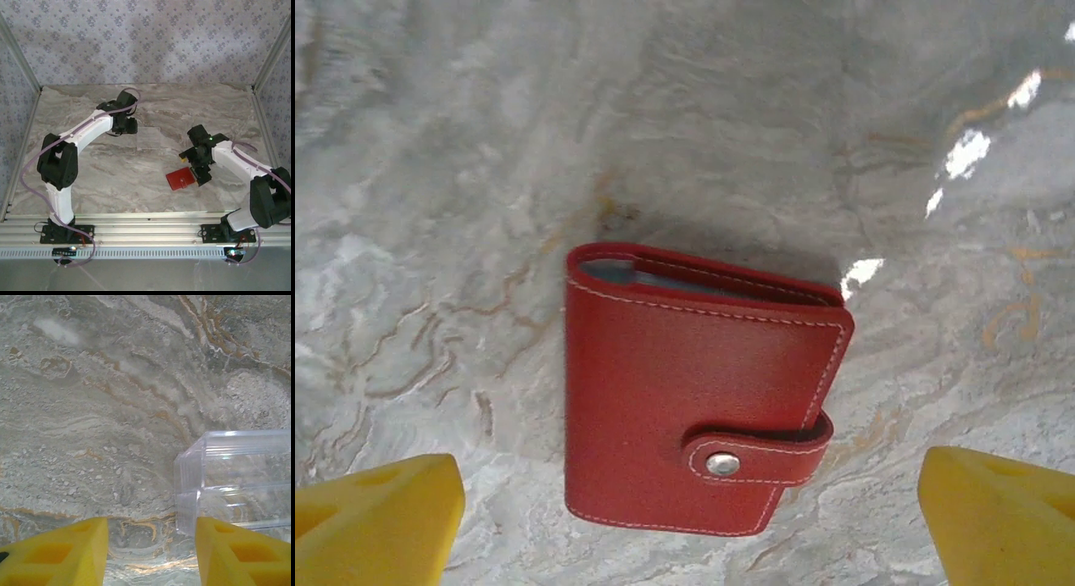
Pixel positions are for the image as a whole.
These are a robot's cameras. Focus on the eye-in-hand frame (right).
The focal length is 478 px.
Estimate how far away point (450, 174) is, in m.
0.128
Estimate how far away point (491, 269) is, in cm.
14.3
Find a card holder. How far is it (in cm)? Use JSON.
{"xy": [703, 403], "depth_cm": 13.1}
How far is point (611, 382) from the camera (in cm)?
12.9
